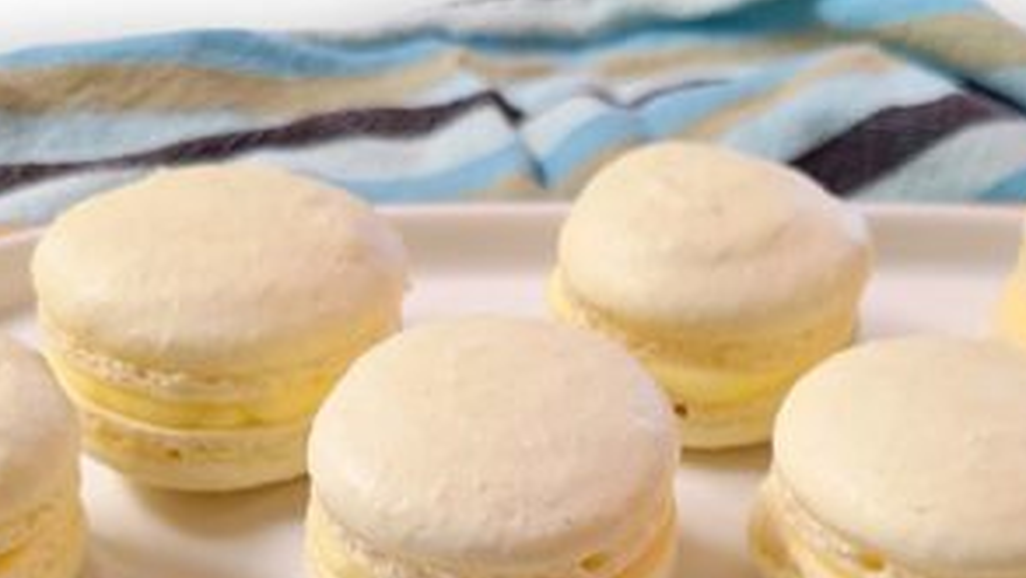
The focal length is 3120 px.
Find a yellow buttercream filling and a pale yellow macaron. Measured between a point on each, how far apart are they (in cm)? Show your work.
Yellow buttercream filling: pixel (201, 408), depth: about 39.2 cm
Pale yellow macaron: pixel (954, 506), depth: about 36.7 cm
Offset across the image: about 9.3 cm
Depth offset = 39.2 - 36.7 = 2.5 cm
Distance = sqrt(offset across the image^2 + depth offset^2) = sqrt(9.3^2 + 2.5^2) = 9.6 cm
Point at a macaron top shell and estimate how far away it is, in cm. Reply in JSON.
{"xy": [222, 271], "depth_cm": 39.0}
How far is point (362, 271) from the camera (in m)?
0.397
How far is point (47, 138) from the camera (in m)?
0.500
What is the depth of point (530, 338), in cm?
38.2
